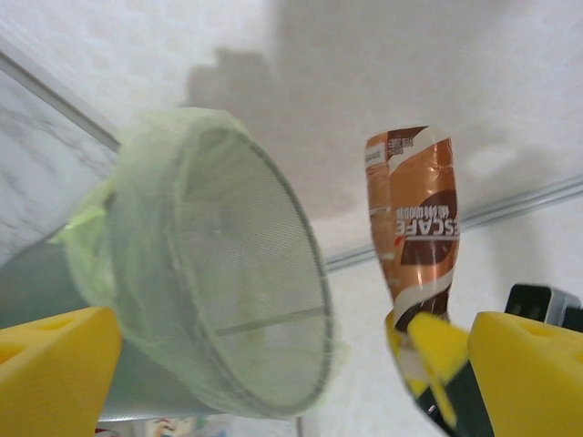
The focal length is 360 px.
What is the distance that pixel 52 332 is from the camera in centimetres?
7.7

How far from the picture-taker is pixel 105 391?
89mm

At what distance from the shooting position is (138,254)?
8.50 inches

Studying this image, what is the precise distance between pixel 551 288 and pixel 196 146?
10.63 inches

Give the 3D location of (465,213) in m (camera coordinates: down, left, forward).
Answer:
(-0.009, -0.429, 0.868)

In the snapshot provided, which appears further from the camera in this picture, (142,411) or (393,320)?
(142,411)

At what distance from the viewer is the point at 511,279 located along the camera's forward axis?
778 mm

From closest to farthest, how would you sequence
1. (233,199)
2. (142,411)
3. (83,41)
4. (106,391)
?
(106,391), (142,411), (233,199), (83,41)

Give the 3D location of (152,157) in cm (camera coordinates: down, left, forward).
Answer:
(-3.8, 8.8, 22.6)

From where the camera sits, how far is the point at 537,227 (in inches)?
31.65

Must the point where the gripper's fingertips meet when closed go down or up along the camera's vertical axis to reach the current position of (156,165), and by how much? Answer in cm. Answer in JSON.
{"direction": "up", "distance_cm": 6.2}

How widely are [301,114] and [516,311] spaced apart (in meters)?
0.43

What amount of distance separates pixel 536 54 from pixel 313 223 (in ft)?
1.73

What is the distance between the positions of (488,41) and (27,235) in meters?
0.65

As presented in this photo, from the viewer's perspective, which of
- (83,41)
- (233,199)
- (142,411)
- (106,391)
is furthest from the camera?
(83,41)

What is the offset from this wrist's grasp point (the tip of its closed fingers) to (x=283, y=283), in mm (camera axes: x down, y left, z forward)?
(53, 9, 350)

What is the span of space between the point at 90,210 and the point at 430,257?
0.25 meters

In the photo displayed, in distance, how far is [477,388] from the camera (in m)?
0.19

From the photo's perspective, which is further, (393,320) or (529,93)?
(529,93)

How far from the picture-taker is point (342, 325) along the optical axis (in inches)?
36.45

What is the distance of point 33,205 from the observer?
433 millimetres

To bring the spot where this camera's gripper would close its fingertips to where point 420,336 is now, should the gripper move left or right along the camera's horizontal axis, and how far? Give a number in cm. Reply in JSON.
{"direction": "right", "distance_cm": 7.9}

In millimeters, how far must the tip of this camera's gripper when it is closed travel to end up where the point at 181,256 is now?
132

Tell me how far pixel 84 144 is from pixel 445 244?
0.53 metres

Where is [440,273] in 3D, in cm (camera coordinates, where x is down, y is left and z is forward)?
(3.6, -9.5, 22.4)

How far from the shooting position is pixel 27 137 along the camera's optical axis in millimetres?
456

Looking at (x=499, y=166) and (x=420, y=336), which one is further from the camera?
(x=499, y=166)
